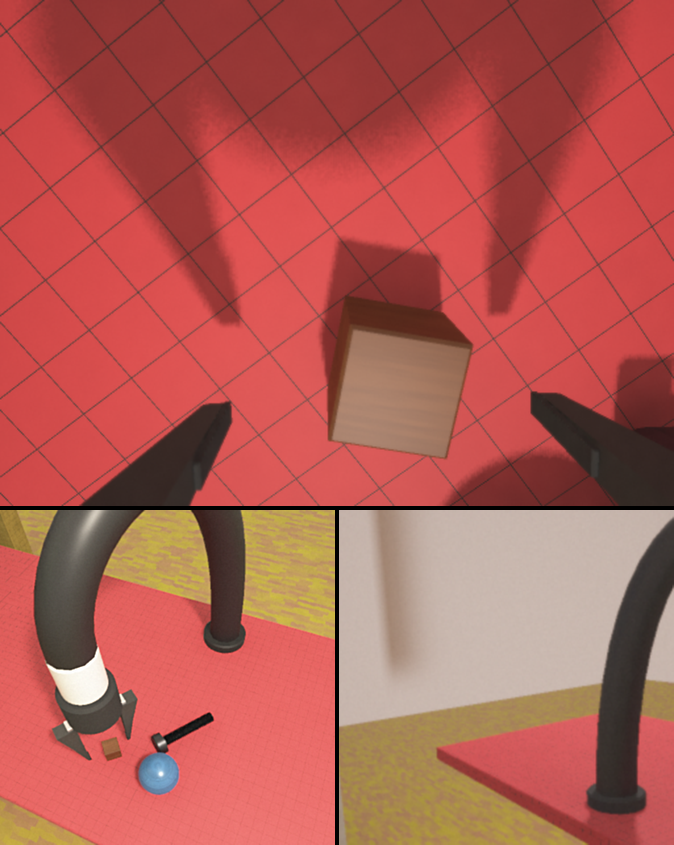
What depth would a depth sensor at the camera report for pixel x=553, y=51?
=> 11.5 cm
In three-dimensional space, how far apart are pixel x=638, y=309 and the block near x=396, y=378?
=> 7.8 cm
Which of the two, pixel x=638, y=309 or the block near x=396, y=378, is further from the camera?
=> Pixel x=638, y=309
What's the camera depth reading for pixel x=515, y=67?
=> 11.6 cm
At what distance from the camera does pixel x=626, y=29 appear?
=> 11.5 cm
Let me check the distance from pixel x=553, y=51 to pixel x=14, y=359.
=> 16.7 cm
